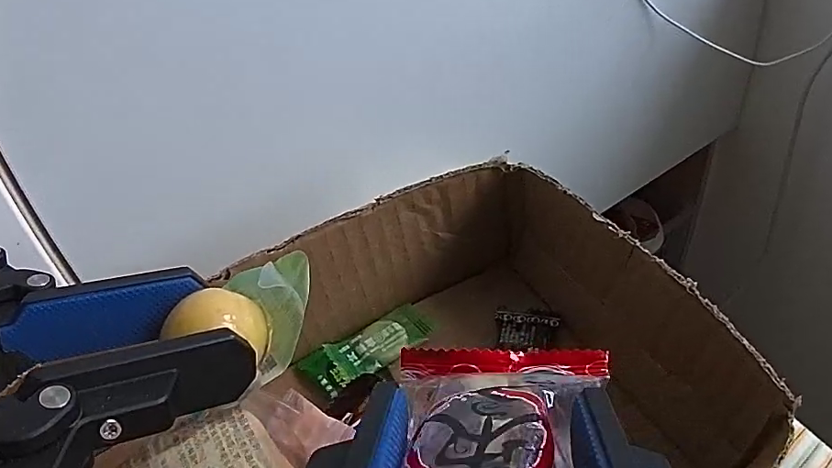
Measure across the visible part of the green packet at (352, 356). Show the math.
Real size ~ 5.8 cm
Edge pixels: (311, 380), (423, 316)
Size in pixels = sqrt((423 - 311)**2 + (380 - 316)**2) = 129 px
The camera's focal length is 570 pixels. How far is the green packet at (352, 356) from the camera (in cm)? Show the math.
Depth = focal length * real size / size in pixels = 570 * 5.8 / 129 = 25.6 cm
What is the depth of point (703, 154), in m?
0.636
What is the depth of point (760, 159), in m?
0.577
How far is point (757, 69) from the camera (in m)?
0.532
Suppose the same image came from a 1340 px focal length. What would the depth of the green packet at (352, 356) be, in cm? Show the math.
Depth = focal length * real size / size in pixels = 1340 * 5.8 / 129 = 60.2 cm
